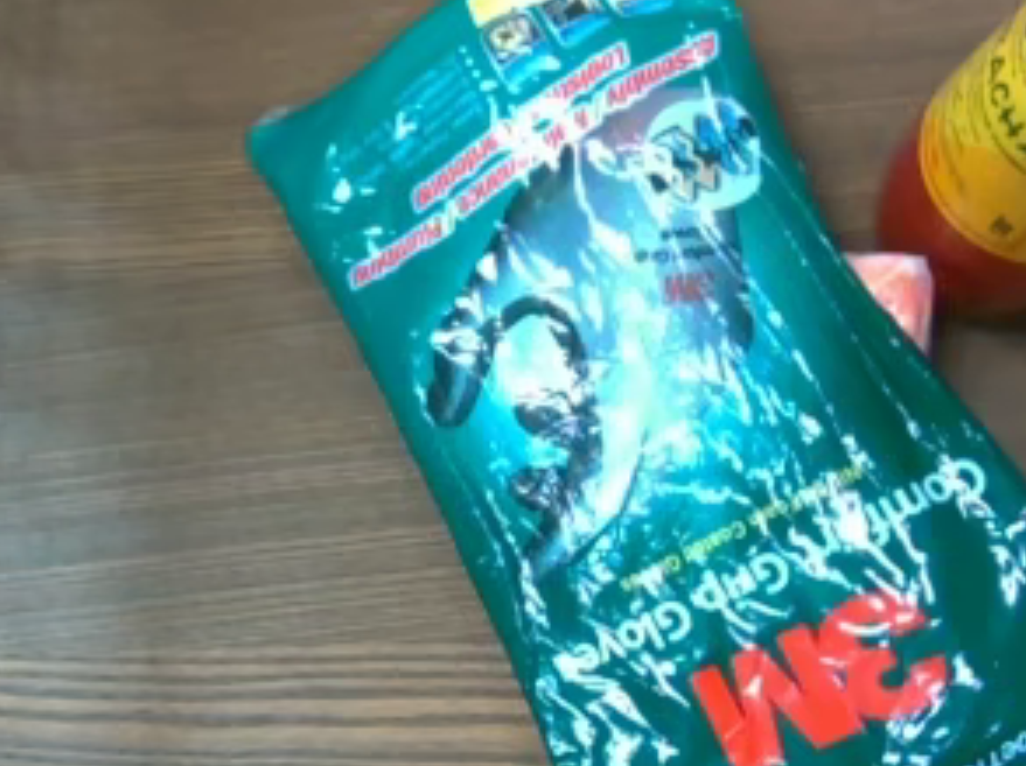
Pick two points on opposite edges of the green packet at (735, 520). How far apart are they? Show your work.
True span ≈ 12.7 cm
Edges: (512, 665), (944, 385)
Apparent span = √((944 - 512)² + (665 - 385)²) = 515 px
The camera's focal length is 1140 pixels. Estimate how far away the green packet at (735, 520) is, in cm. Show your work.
Distance = focal length × true span / apparent span = 1140 × 12.7 / 515 = 28.1 cm
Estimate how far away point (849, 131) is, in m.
0.34
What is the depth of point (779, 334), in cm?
28.2
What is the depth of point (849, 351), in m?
0.28
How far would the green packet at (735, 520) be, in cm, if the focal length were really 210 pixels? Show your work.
Distance = focal length × true span / apparent span = 210 × 12.7 / 515 = 5.2 cm
